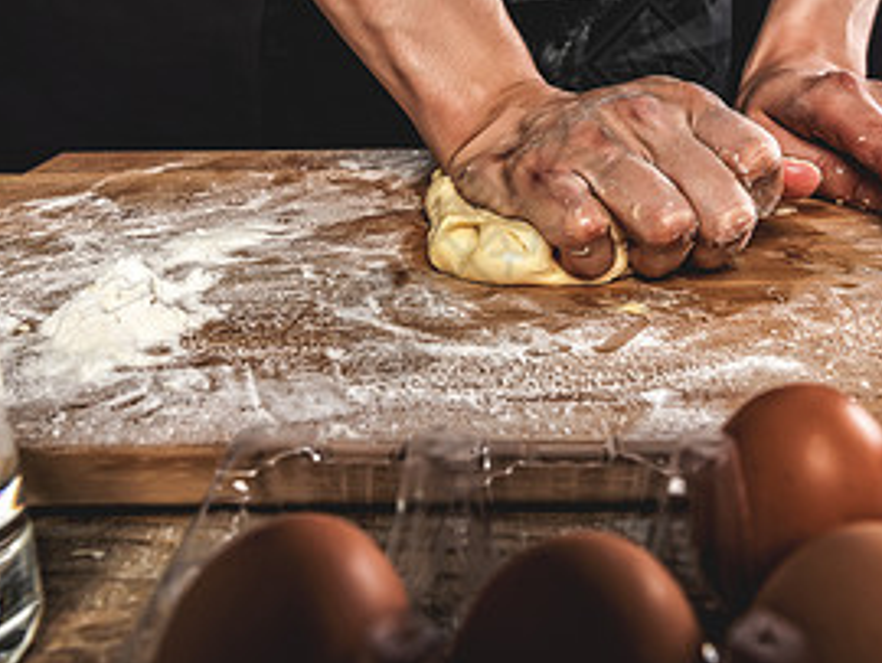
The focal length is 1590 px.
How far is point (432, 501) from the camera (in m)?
0.380
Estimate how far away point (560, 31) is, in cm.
76.0
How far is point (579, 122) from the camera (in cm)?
57.8
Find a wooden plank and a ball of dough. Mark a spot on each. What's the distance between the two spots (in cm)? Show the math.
Wooden plank: pixel (439, 338), depth ~ 52.4 cm
Ball of dough: pixel (494, 243), depth ~ 56.3 cm
Difference in the image plane ~ 3.5 cm
Depth difference = 56.3 - 52.4 = 3.9 cm
Distance = sqrt(difference in the image plane**2 + depth difference**2) = sqrt(3.5**2 + 3.9**2) = 5.2 cm
